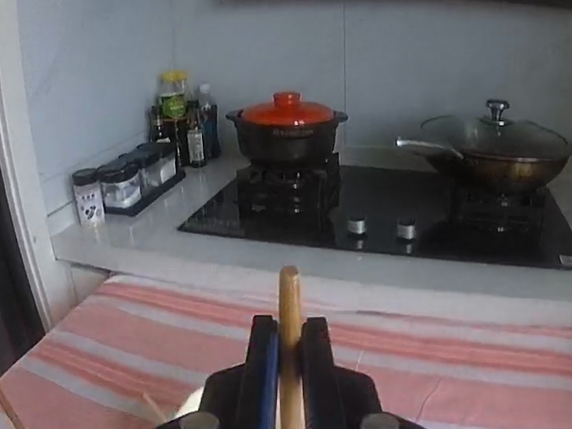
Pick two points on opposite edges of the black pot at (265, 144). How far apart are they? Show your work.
Physical size ≈ 20.0 cm
Opposite edges: (238, 138), (335, 139)
Size in pixels = √((335 − 238)² + (139 − 138)²) = 97 px
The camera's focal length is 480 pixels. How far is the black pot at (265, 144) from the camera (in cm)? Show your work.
Depth = focal length × physical size ÷ size in pixels = 480 × 20.0 ÷ 97 = 99.0 cm
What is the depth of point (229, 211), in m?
0.969
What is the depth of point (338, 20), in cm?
114.6
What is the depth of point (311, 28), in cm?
117.3
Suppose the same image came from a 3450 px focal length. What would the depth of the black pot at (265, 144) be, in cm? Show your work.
Depth = focal length × physical size ÷ size in pixels = 3450 × 20.0 ÷ 97 = 711.3 cm
